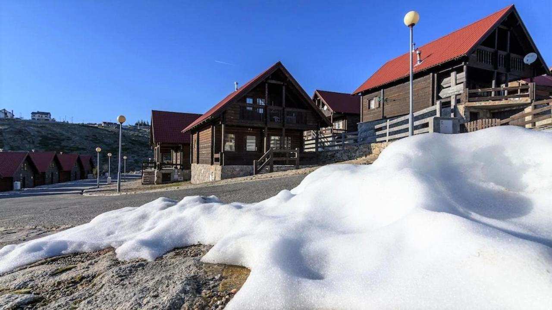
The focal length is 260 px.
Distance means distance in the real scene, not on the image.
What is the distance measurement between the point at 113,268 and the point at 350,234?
2.15 meters

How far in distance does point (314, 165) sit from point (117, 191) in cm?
1136

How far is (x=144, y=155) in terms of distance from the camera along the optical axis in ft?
236

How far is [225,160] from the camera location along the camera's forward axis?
15.0 metres

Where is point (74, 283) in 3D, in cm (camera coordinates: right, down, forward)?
(-168, 107, 215)

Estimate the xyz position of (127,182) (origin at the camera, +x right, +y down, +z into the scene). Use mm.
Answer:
(-15529, 2832, 26891)

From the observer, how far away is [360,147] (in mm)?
14953

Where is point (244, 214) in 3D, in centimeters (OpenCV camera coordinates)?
(-40, 75, 324)

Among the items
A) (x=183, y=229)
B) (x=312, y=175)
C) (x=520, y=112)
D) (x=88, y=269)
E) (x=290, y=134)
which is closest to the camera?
(x=88, y=269)

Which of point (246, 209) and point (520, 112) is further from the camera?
point (520, 112)

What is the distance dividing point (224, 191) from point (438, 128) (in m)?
9.40

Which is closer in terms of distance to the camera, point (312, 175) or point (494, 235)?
point (494, 235)

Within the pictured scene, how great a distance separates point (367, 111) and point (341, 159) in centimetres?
660

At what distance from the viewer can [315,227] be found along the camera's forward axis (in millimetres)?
2521

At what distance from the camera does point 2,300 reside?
1893 mm

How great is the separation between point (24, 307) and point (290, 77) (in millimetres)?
15800

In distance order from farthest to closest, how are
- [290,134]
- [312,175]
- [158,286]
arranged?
[290,134] → [312,175] → [158,286]

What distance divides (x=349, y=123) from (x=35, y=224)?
25202 millimetres

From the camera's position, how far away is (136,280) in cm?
208

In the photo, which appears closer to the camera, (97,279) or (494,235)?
(494,235)

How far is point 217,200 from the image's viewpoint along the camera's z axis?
5.14 meters

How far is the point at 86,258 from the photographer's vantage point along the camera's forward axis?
2.82m

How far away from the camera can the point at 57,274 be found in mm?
2355
